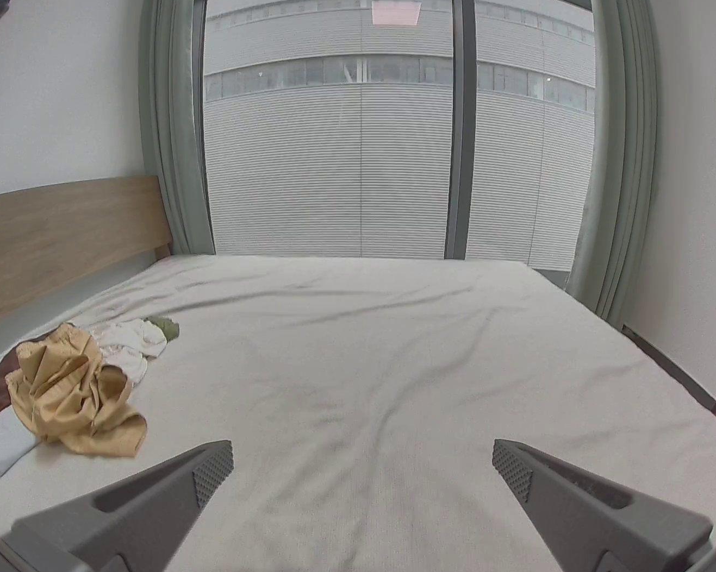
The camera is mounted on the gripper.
The camera sees the spot at pixel (212, 75) at a depth of 1.29 m.
The camera sees the spot at pixel (472, 202) at a depth of 1.35 m.
The camera sees the spot at pixel (267, 263) at a depth of 1.29 m.
